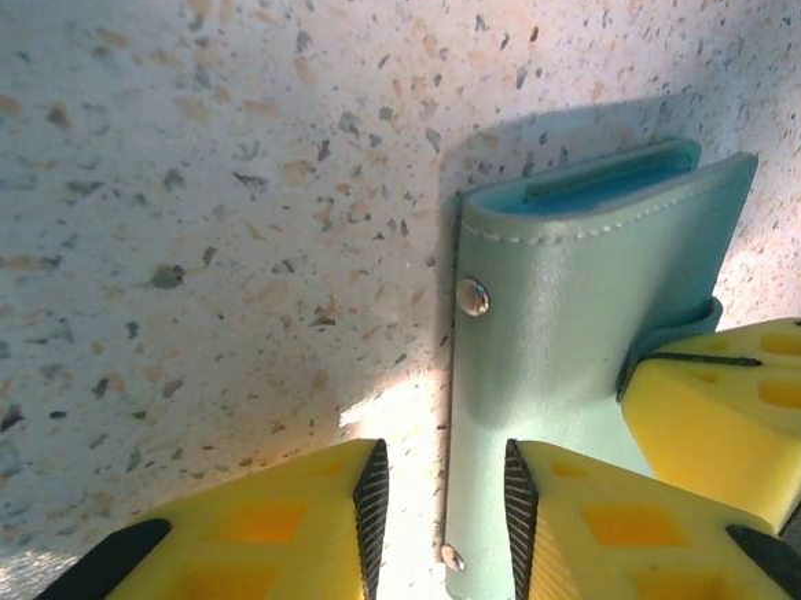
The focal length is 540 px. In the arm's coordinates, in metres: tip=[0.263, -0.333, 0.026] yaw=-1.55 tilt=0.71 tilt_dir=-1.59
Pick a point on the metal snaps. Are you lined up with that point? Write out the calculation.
Metal snaps: pixel (471, 297)
Spot straight below the gripper: (396, 418)
Error right in the image ≈ 0.012 m
Error up in the image ≈ 0.027 m
Image right, in the arm's axes = (cos(yaw), sin(yaw)) = (cos(-1.55), sin(-1.55)) = (0.021, -1.000)
Image up, in the arm's axes = (-sin(yaw), cos(yaw)) = (1.000, 0.021)
Move = error right × image right + error up × image up = 0.012 × (0.021, -1.000) + 0.027 × (1.000, 0.021) = (0.027, -0.011) m
New position = tip + move = (0.263, -0.333) + (0.027, -0.011) = (0.290, -0.344) m
Distance to move = √(0.027² + (-0.011)²) = 0.029 m
Lined up (within 0.02 m)? 0.029 ≥ 0.02, so no
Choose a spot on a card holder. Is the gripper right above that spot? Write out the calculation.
Card holder: pixel (579, 297)
Spot straight below the gripper: (396, 418)
Error right in the image ≈ 0.029 m
Error up in the image ≈ 0.025 m
Image right, in the arm's axes = (cos(yaw), sin(yaw)) = (cos(-1.55), sin(-1.55)) = (0.021, -1.000)
Image up, in the arm's axes = (-sin(yaw), cos(yaw)) = (1.000, 0.021)
Move = error right × image right + error up × image up = 0.029 × (0.021, -1.000) + 0.025 × (1.000, 0.021) = (0.026, -0.028) m
New position = tip + move = (0.263, -0.333) + (0.026, -0.028) = (0.289, -0.361) m
Distance to move = √(0.026² + (-0.028)²) = 0.038 m
Lined up (within 0.02 m)? 0.038 ≥ 0.02, so no
